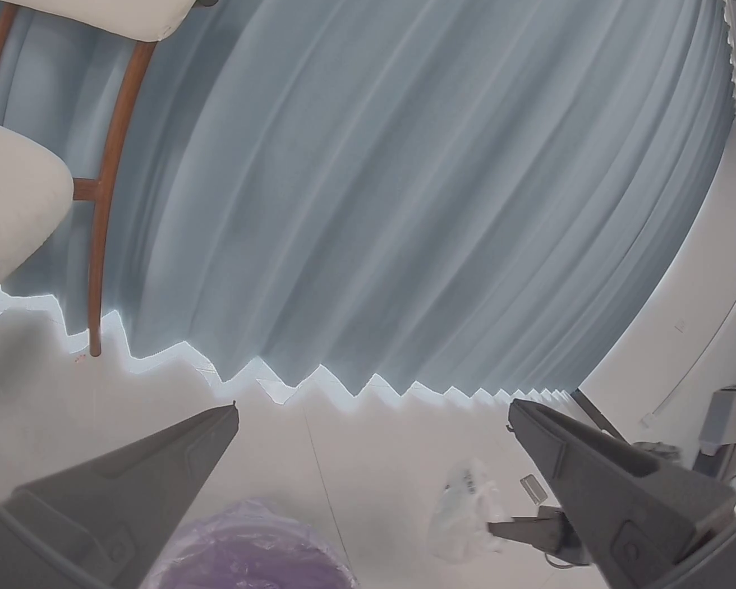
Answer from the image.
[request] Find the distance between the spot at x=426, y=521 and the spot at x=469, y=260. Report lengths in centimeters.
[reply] 70.6 centimeters
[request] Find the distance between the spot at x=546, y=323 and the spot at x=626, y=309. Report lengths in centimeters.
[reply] 99.3 centimeters
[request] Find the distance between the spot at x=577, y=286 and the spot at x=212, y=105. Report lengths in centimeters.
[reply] 130.1 centimeters
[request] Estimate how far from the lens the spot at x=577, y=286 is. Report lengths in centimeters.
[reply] 102.2 centimeters
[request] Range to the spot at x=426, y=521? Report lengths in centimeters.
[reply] 62.5 centimeters
